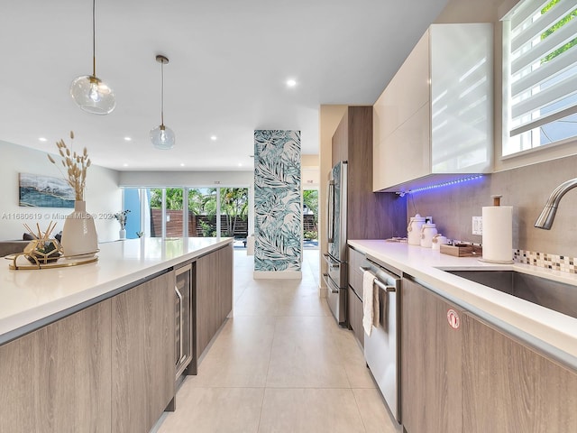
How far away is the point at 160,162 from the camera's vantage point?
311 inches

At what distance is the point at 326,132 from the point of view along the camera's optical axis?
12.5 feet

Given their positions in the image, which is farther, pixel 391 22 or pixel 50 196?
pixel 50 196

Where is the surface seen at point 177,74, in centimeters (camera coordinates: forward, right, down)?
(296, -129, -164)

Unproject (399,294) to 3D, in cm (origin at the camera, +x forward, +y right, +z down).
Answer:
(131, 57, 40)

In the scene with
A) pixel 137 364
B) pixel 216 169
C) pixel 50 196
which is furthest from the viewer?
pixel 216 169

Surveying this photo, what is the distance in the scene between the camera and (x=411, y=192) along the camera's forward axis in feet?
8.16

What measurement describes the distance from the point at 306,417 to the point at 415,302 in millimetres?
919

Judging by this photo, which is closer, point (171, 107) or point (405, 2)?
point (405, 2)

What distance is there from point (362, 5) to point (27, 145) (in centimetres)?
753

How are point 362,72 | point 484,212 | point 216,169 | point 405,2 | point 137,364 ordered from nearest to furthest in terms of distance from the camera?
point 137,364 → point 484,212 → point 405,2 → point 362,72 → point 216,169

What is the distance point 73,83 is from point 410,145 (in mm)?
2363

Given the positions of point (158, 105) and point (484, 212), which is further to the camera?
point (158, 105)

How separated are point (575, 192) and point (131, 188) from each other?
425 inches

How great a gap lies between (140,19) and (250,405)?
9.82 feet

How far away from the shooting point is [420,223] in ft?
6.88

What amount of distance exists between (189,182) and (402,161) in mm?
8497

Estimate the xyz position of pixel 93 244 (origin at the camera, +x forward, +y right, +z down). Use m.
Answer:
(1.33, -1.02, 0.14)

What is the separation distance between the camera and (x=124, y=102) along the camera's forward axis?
370cm

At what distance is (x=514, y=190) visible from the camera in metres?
1.35

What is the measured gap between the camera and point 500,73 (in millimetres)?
1424

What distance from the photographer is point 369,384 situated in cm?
171

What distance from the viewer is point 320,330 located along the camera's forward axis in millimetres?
2518
